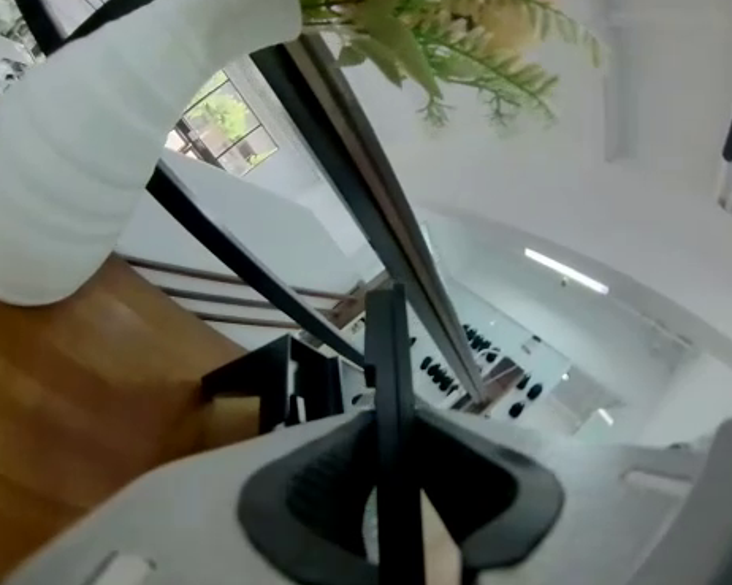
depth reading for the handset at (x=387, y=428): 10 centimeters
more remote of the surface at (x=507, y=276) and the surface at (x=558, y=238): the surface at (x=507, y=276)
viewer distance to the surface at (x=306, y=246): 195 centimeters
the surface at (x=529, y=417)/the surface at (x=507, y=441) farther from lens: the surface at (x=529, y=417)
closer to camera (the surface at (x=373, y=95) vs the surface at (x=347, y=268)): the surface at (x=347, y=268)
